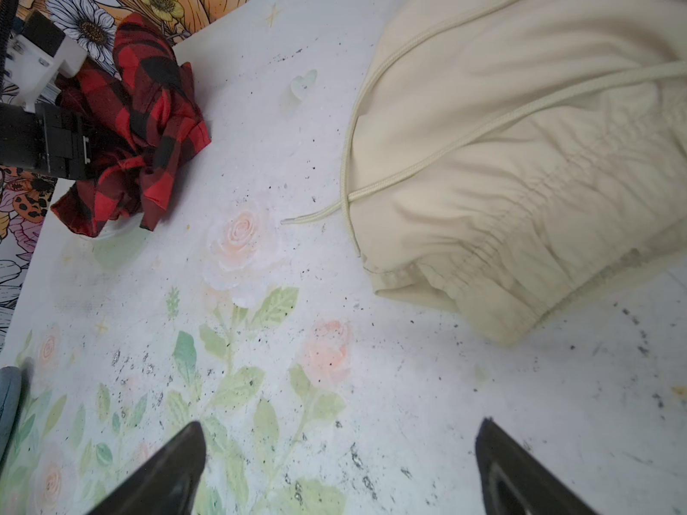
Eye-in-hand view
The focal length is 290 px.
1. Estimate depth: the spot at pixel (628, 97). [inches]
5.1
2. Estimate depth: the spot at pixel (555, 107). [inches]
5.6
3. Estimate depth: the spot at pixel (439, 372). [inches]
7.0
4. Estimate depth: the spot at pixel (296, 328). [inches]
9.2
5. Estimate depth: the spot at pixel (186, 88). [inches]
14.0
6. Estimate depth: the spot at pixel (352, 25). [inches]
11.8
